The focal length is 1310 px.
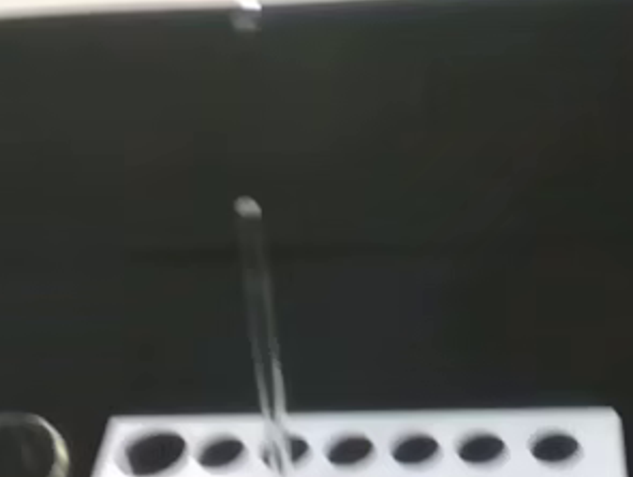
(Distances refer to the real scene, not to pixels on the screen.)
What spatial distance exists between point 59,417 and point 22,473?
0.14 m

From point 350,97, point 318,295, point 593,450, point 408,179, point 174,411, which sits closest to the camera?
point 593,450

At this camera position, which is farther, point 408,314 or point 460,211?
point 460,211

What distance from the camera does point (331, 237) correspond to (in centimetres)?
84.0

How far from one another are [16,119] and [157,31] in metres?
0.15

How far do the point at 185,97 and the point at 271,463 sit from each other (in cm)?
52.0

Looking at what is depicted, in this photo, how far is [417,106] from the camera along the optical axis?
954 millimetres

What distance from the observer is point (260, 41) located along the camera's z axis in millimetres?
1057

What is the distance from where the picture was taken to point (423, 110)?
0.95m

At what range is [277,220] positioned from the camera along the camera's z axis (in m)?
0.86

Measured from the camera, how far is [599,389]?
70.3 centimetres

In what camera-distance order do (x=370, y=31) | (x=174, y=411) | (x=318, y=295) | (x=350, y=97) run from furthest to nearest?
1. (x=370, y=31)
2. (x=350, y=97)
3. (x=318, y=295)
4. (x=174, y=411)

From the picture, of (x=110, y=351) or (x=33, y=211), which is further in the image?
(x=33, y=211)

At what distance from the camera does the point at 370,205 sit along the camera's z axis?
2.831 feet

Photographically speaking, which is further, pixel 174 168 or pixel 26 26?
pixel 26 26

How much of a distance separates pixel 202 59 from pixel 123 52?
68 millimetres

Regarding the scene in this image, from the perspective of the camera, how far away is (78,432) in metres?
0.73

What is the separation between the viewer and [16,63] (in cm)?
107.2

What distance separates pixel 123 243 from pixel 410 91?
25.1 cm

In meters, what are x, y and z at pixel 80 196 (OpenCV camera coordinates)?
(-0.160, -0.029, 0.908)

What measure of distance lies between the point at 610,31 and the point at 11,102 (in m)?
0.46

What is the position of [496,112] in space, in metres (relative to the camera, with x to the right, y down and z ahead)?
(0.129, -0.091, 0.934)

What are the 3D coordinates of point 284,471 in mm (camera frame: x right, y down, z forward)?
(-13, 94, 528)
